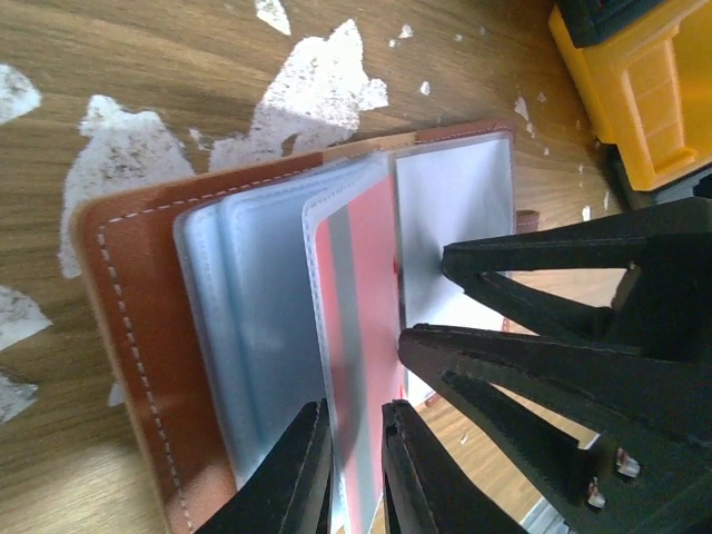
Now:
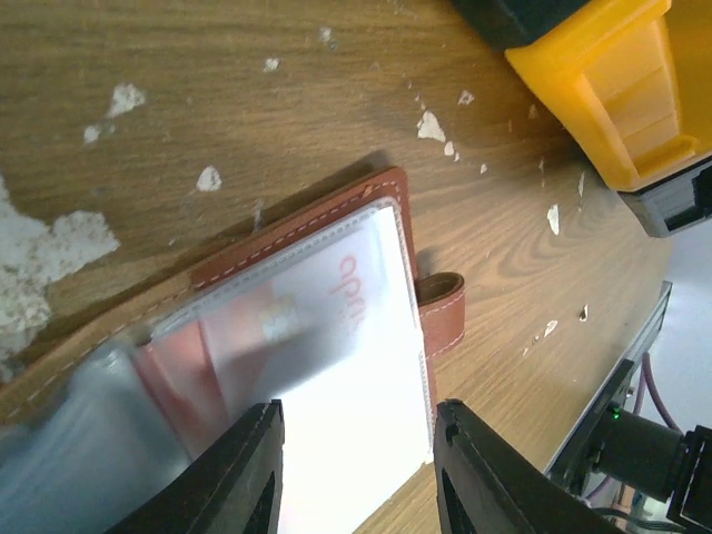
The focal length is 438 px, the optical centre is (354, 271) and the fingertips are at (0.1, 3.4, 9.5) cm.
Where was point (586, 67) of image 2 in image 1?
[628, 65]
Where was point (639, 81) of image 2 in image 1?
[658, 88]
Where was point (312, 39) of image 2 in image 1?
[476, 31]
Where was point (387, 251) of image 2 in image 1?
[501, 165]
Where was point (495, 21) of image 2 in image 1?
[580, 26]
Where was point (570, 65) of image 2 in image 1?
[619, 61]
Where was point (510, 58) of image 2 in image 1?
[581, 59]
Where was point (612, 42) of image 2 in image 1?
[645, 50]
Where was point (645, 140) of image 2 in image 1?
[660, 144]
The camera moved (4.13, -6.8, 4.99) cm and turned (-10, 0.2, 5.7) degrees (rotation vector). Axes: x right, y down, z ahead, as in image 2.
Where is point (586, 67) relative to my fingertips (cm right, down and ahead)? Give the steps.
Same point in image 1: (628, 65)
Lens distortion: small
With the camera's turn undone = (628, 65) rotated by (10, -0.2, -5.7) degrees = (629, -68)
Shift in y = -68 - 67 = -135 px
Pixels from centre = -68 - 271 = -339 px
Depth = (focal length × move down - pixels from centre × move ahead) / shift = (438 × (-6.8) - (-339) × 4.99) / (-135) = (-2978.4 - (-1691.61)) / (-135) = -1286.79 / (-135) = 9.5 cm
Right of the camera = (x - centre x) × depth / focal length = (586 - 354) × 9.5 / 438 = 5.0 cm
Down from the camera = (y - centre y) × depth / focal length = (67 - 271) × 9.5 / 438 = -4.4 cm
Offset = (right, down, depth) - fingertips = (5.0, -4.4, 9.5) - (0.1, 3.4, 9.5) = (4.9, -7.8, 0.0) cm
Between the fingers? no
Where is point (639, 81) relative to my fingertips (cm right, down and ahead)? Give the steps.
Same point in image 1: (658, 88)
Lens distortion: small
With the camera's turn undone = (658, 88) rotated by (10, -0.2, -5.7) degrees = (661, -43)
Shift in y = -43 - 81 = -124 px
Pixels from centre = -43 - 271 = -314 px
Depth = (focal length × move down - pixels from centre × move ahead) / shift = (438 × (-6.8) - (-314) × 4.99) / (-124) = (-2978.4 - (-1566.86)) / (-124) = -1411.54 / (-124) = 11.4 cm
Right of the camera = (x - centre x) × depth / focal length = (639 - 354) × 11.4 / 438 = 7.4 cm
Down from the camera = (y - centre y) × depth / focal length = (81 - 271) × 11.4 / 438 = -4.9 cm
Offset = (right, down, depth) - fingertips = (7.4, -4.9, 11.4) - (0.1, 3.4, 9.5) = (7.3, -8.3, 1.9) cm
Between the fingers? no
